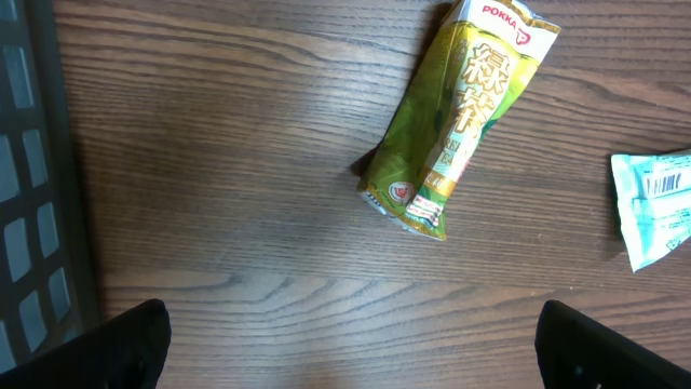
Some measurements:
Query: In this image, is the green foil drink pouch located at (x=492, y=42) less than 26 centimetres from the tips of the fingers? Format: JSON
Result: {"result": true}
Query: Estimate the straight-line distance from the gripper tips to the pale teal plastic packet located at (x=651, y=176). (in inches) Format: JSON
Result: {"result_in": 11}
